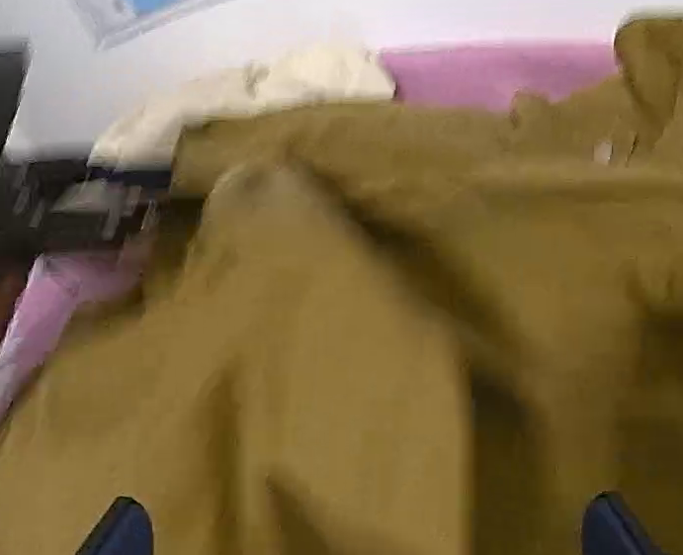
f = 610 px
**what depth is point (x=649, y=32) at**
Depth: 242 millimeters.

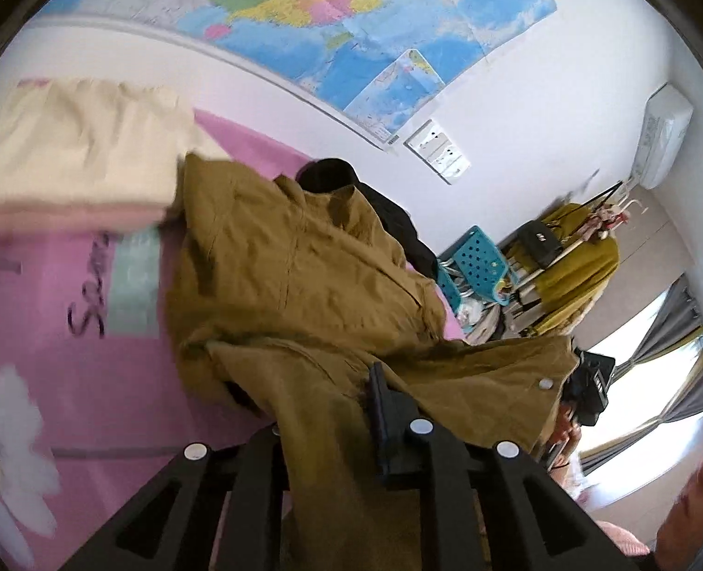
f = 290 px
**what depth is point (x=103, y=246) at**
Depth: 182 millimeters.

